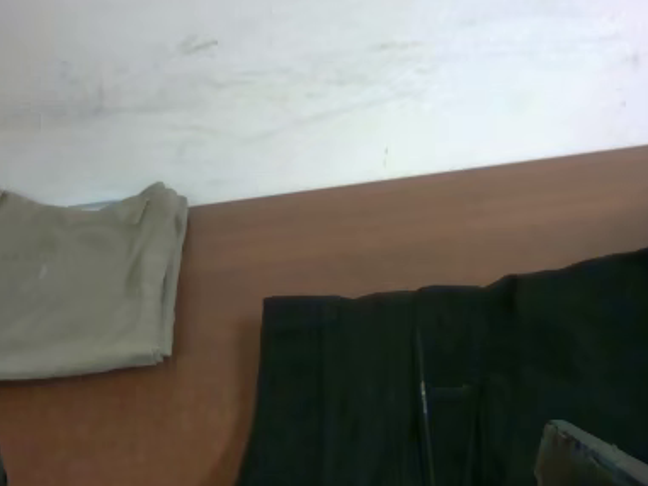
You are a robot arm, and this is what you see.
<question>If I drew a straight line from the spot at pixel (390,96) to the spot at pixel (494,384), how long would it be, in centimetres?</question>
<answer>35.3</answer>
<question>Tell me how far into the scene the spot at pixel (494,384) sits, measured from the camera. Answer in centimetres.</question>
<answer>33.9</answer>
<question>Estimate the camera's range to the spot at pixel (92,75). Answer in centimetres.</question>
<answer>54.0</answer>
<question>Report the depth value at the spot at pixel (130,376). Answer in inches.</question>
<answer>14.6</answer>
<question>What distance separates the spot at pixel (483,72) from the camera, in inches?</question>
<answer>23.5</answer>
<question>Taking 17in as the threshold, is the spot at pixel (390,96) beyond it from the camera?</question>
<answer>Yes.</answer>
